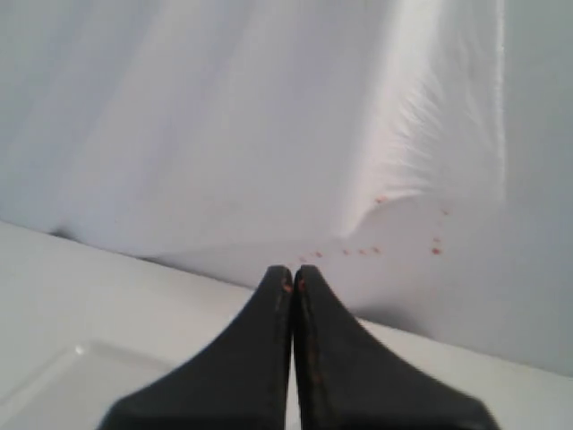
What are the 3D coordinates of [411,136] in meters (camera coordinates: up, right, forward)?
(0.073, 0.153, 0.537)

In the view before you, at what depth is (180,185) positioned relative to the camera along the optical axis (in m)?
0.681

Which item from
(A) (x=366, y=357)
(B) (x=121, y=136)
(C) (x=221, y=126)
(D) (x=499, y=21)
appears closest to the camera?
(A) (x=366, y=357)

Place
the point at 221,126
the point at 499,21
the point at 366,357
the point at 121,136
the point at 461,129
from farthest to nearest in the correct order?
the point at 121,136, the point at 221,126, the point at 461,129, the point at 499,21, the point at 366,357

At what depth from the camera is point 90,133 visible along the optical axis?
0.697 metres

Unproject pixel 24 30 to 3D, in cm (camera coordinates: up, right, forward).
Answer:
(24.8, -38.7, 66.0)

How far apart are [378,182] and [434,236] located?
12.4cm

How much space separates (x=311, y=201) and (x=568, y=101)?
31.7cm

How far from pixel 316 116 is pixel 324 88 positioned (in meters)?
0.036

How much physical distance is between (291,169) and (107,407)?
35.7cm

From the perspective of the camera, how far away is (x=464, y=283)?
0.611 meters

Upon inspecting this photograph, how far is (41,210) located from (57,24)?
35.0 centimetres

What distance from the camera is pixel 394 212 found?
1.974ft

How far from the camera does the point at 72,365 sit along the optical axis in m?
0.554

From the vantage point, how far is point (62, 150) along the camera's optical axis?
734 mm

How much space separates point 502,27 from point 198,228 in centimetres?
49.3

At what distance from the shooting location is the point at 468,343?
643 millimetres

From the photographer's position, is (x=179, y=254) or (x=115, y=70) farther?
(x=179, y=254)

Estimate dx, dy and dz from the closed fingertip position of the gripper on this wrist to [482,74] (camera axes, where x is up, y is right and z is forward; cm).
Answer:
(16.7, 21.3, 36.5)

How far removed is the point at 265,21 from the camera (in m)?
0.530

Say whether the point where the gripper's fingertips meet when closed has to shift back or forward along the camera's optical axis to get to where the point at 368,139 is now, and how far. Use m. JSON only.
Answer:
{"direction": "forward", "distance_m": 0.395}

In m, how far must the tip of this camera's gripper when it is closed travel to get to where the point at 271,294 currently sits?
0.026

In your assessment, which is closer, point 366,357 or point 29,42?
point 366,357

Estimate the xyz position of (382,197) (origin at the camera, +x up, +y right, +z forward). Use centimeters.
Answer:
(-0.1, 12.5, 56.6)

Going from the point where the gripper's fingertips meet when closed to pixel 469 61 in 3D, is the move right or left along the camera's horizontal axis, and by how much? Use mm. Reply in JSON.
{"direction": "right", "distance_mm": 200}

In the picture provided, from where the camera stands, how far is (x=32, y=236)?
84.0 centimetres

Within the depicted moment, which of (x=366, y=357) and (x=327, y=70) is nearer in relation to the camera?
(x=366, y=357)
